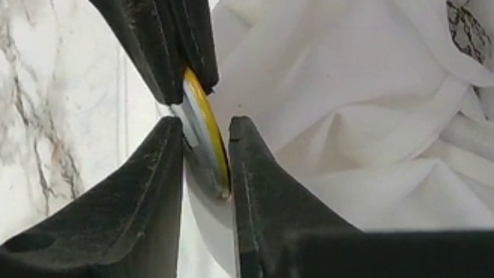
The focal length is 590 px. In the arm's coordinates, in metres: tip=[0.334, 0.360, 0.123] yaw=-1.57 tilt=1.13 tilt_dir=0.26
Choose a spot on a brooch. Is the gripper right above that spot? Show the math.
Brooch: at (200, 114)
Spot straight below the gripper: (339, 143)
Offset right in the picture ≈ 0.006 m (measured parallel to the ground, though from here the point appears left of the landing spot)
Offset up in the picture ≈ 0.003 m
Picture right, in the arm's axes = (cos(yaw), sin(yaw)) = (cos(-1.57), sin(-1.57)) = (0.001, -1.000)
Picture up, in the arm's axes = (-sin(yaw), cos(yaw)) = (1.000, 0.001)
Move = offset right · picture right + offset up · picture up = 0.006 · (0.001, -1.000) + 0.003 · (1.000, 0.001) = (0.003, -0.006) m
Goal = tip + move = (0.334, 0.360) + (0.003, -0.006) = (0.337, 0.354) m
Distance to move = √(0.003² + (-0.006)²) = 0.007 m
Lined up (within 0.02 m)? 0.007 < 0.02, so yes
